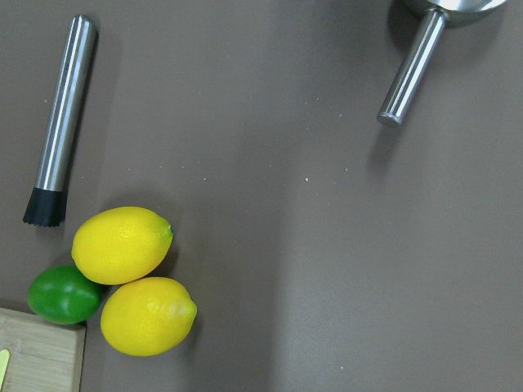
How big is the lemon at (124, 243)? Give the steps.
Actual size: about 8.4 cm
Edge pixels: (74, 260), (171, 228)
Size in pixels = sqrt((171 - 74)^2 + (260 - 228)^2) = 102 px
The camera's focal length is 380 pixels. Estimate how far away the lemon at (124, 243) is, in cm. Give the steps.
Distance = focal length * actual size / size in pixels = 380 * 8.4 / 102 = 31.3 cm
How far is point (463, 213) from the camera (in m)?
0.330
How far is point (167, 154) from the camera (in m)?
0.367
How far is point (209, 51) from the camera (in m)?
0.361
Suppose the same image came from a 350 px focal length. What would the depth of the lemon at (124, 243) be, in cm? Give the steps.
Distance = focal length * actual size / size in pixels = 350 * 8.4 / 102 = 28.8 cm
